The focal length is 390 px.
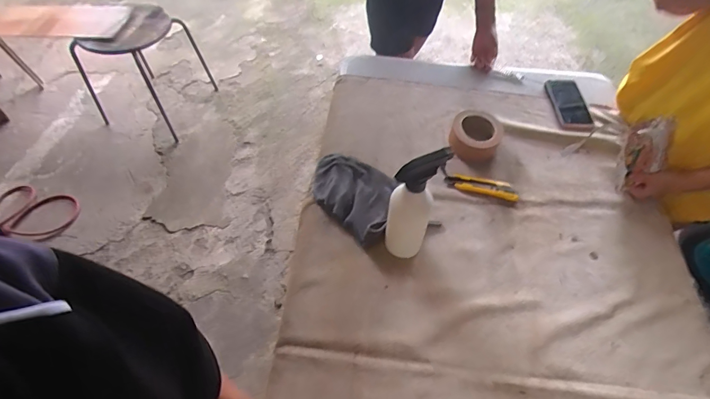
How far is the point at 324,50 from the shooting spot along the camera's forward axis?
2.351 m

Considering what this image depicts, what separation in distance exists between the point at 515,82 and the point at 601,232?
0.440 metres

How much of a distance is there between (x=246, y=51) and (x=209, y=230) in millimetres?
1243

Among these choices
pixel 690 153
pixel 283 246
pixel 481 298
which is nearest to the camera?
pixel 481 298

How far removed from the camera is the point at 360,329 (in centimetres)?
65.1

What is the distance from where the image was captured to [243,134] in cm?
195.1

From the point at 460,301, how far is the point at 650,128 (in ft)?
1.543

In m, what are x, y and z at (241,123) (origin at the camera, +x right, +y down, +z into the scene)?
(-0.585, -0.393, 2.039)

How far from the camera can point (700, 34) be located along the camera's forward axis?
0.717 meters

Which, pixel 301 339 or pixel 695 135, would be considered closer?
pixel 301 339

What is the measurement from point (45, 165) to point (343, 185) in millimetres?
1888

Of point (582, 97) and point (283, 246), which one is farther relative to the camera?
point (283, 246)

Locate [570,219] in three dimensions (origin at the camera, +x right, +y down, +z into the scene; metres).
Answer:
(0.424, 0.040, 0.775)

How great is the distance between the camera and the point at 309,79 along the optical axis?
2217 mm

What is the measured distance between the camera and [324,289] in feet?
2.278

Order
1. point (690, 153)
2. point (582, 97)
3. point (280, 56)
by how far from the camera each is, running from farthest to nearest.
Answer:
point (280, 56) → point (582, 97) → point (690, 153)

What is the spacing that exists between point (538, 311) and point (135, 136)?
1.932 m

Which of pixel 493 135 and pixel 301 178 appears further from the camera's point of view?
pixel 301 178

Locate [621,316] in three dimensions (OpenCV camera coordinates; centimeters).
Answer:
(44.5, 19.6, 66.0)

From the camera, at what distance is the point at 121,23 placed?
4.793 feet

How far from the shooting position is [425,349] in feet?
2.071

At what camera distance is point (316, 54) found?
2.330m

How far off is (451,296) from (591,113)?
24.38 inches
